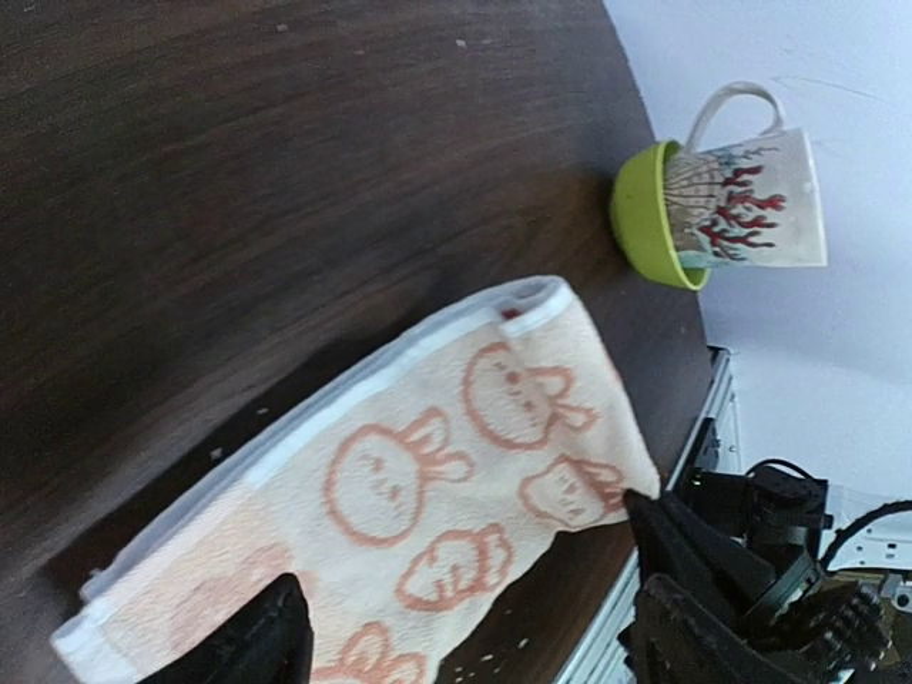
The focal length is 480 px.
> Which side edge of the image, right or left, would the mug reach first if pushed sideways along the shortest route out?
Right.
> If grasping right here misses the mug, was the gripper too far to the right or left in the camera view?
Left.
